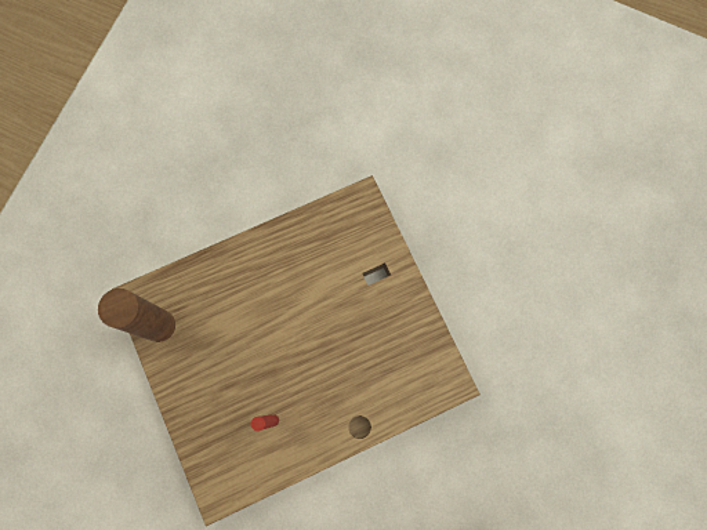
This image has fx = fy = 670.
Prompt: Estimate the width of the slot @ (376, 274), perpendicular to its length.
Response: 8 mm

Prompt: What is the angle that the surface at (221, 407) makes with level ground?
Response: 0 deg

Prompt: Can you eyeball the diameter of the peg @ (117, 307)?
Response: 18 mm

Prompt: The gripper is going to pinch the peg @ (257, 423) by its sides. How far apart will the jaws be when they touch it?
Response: 6 mm

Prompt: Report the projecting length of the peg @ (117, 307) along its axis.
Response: 69 mm

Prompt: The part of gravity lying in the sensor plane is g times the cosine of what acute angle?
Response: 78 deg

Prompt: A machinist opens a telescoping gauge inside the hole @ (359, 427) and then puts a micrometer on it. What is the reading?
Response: 12 mm

